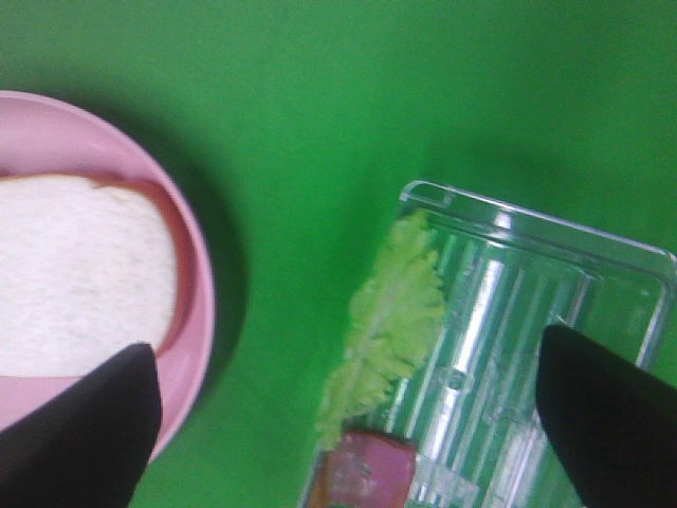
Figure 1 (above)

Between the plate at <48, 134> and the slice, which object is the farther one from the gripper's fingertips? The plate
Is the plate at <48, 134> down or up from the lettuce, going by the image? Up
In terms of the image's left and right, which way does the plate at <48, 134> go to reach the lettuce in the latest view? Right
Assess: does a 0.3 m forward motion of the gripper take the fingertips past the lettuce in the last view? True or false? True
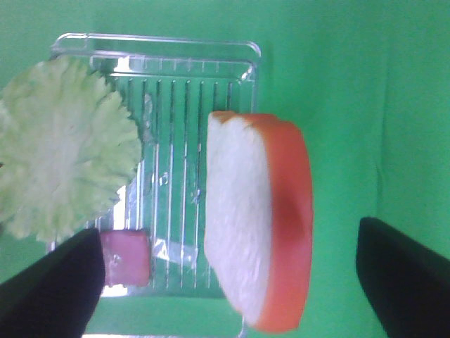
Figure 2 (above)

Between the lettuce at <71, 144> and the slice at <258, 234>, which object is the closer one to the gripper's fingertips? The slice
